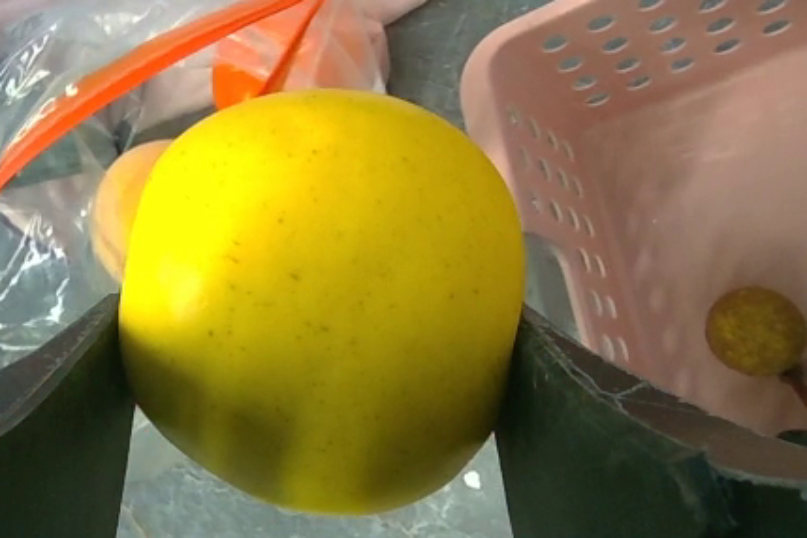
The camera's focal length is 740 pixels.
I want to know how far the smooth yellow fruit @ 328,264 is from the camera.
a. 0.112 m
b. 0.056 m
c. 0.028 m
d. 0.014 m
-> a
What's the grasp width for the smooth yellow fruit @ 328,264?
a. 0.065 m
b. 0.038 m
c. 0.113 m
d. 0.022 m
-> a
